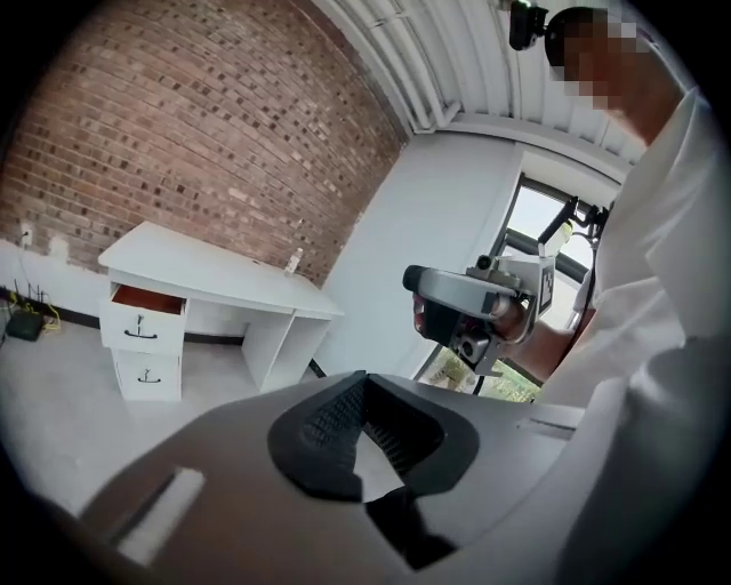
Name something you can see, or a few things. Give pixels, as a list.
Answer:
- open drawer (146, 302)

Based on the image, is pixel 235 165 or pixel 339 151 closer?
pixel 235 165

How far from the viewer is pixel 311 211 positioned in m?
1.23

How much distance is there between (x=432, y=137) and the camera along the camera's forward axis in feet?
4.54

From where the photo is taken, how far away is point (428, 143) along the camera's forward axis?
4.567 feet

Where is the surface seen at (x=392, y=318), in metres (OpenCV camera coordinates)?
(0.195, 0.205, 1.266)

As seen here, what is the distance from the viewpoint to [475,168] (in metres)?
1.11

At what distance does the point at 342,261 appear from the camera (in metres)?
1.63

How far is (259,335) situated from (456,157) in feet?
7.12

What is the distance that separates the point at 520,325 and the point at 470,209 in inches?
50.32

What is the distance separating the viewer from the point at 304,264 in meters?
1.43

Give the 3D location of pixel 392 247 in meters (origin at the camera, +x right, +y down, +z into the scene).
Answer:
(0.215, -0.360, 1.382)

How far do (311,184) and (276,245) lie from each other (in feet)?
1.69

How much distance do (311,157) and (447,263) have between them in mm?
1223

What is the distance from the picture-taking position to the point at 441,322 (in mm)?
196

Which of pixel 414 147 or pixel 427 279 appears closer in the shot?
pixel 427 279

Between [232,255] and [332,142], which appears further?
[332,142]

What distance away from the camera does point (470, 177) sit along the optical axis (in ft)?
3.69
